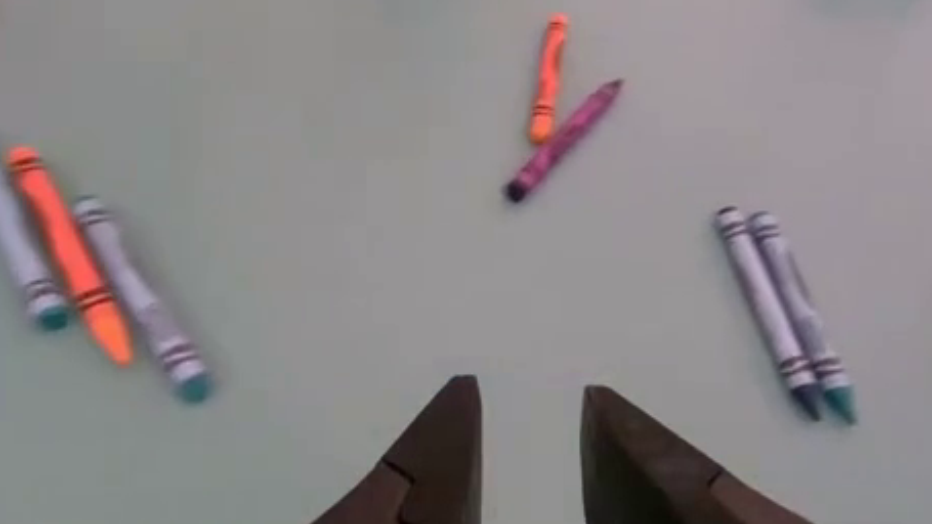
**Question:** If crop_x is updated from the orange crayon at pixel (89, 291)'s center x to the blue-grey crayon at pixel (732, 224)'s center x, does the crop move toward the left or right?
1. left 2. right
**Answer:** 2

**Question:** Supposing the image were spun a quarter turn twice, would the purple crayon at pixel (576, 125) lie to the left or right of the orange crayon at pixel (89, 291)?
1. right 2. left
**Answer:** 2

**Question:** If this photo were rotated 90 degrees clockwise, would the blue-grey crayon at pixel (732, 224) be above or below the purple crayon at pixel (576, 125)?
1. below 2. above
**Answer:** 1

